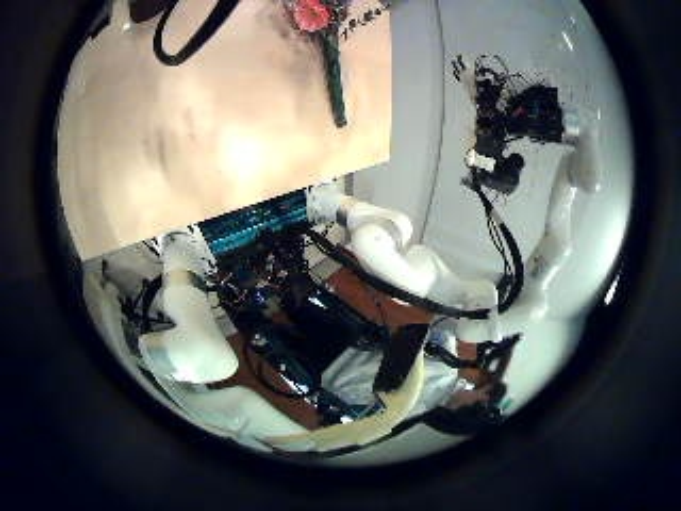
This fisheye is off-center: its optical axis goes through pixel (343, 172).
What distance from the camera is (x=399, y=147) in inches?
46.72

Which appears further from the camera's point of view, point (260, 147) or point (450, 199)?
point (450, 199)

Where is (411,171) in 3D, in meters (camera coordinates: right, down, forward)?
(0.515, -0.011, 1.150)

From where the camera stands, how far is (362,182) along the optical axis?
1.497 metres

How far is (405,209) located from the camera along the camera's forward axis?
1.249 metres

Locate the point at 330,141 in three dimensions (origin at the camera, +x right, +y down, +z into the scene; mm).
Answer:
(-37, -96, 491)

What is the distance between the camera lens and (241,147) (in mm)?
308

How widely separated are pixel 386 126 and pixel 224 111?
630 millimetres

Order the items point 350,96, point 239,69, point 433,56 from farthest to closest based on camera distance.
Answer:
1. point 433,56
2. point 350,96
3. point 239,69

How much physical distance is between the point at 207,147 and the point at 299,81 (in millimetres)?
260

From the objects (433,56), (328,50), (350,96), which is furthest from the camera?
(433,56)

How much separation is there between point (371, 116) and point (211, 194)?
0.576 metres

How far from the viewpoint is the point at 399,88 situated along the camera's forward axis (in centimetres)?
107.2

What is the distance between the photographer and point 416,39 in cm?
87.5

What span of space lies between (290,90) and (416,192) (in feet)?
3.654

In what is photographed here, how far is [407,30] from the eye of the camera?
890 millimetres

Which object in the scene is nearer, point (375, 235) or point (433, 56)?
point (375, 235)

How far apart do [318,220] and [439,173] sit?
0.898m

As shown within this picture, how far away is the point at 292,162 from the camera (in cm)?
41.1

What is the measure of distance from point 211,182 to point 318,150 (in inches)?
11.32

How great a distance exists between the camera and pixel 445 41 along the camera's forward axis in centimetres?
74.6

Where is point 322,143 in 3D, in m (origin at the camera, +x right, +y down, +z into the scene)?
(-0.060, -0.086, 0.468)
